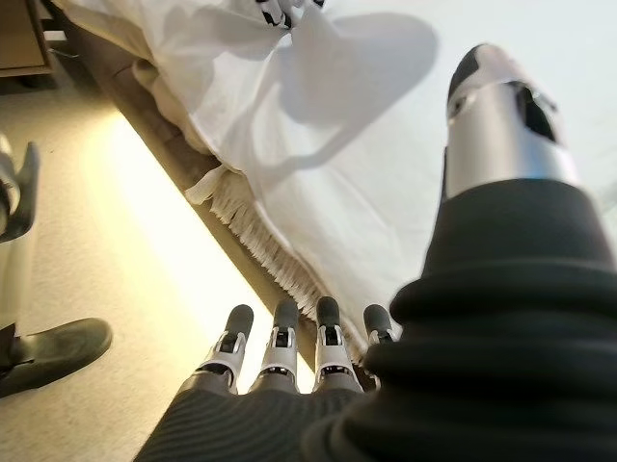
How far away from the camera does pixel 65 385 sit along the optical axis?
0.352 metres

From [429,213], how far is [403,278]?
2.00 inches

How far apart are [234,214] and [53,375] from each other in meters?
0.297

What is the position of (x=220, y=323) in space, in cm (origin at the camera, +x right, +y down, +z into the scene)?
(-12.0, 13.0, 42.4)

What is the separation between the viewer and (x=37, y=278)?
0.409 metres

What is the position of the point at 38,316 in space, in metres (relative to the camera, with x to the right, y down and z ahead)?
(-0.350, 0.108, 0.384)

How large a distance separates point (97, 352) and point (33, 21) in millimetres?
738

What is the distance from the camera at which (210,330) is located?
0.417 meters

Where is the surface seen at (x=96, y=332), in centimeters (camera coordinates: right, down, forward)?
(-26.5, 12.6, 37.5)

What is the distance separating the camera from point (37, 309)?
15.30 inches

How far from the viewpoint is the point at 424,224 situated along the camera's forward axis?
208 millimetres

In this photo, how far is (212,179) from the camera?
1.025ft

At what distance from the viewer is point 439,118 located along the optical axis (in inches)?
8.67

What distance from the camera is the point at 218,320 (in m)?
0.425

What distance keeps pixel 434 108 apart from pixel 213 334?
0.379 metres

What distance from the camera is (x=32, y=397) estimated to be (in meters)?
0.338
